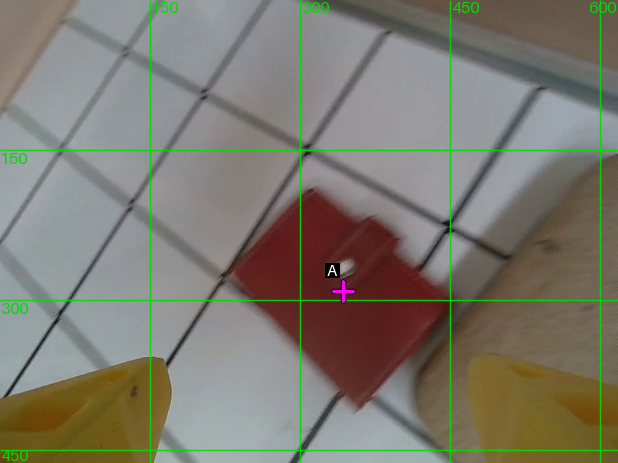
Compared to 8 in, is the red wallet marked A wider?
No

